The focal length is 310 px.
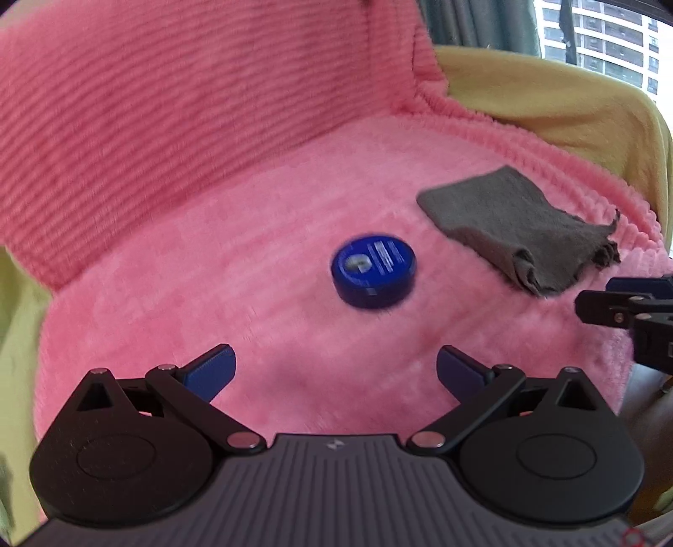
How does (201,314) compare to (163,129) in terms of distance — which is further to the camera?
(163,129)

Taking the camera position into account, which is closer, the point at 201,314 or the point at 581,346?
the point at 581,346

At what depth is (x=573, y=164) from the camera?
308 millimetres

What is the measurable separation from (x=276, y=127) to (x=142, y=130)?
0.206 metres

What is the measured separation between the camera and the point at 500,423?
0.062 metres

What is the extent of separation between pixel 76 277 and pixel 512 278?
1.776 feet

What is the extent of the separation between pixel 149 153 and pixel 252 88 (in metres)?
0.172

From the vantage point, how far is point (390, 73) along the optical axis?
0.492m

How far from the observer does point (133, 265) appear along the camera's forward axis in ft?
1.071

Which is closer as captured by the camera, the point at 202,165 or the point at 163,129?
the point at 163,129

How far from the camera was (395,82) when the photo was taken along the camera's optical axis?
0.502 m

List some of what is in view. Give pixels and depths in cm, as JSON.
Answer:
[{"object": "folded grey cloth", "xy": [520, 229], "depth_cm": 24.4}, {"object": "small round blue tin", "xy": [374, 269], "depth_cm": 22.9}]

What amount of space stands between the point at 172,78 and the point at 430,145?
38.0cm

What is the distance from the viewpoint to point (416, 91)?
51.2 centimetres

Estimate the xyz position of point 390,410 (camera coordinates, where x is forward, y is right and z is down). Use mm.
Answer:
(170, 32, 77)

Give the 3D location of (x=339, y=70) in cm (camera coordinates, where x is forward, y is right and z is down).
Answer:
(45.4, 0.4, -36.2)

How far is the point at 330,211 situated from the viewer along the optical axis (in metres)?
0.331

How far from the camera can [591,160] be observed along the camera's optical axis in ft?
1.137
